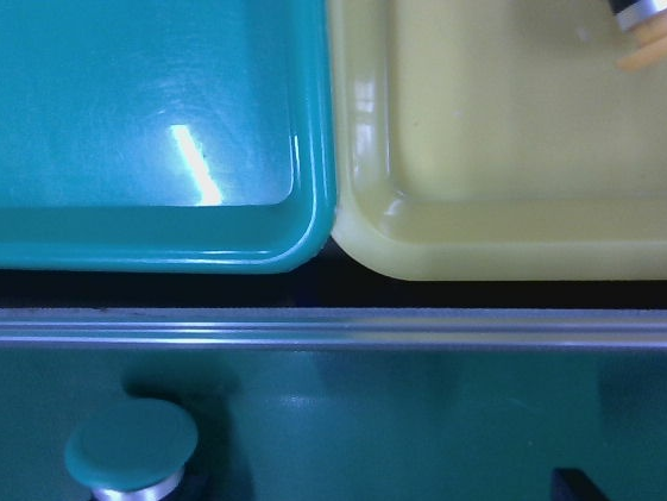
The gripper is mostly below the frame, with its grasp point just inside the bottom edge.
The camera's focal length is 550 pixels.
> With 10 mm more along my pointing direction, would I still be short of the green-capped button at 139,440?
Yes
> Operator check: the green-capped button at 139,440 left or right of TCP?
Left
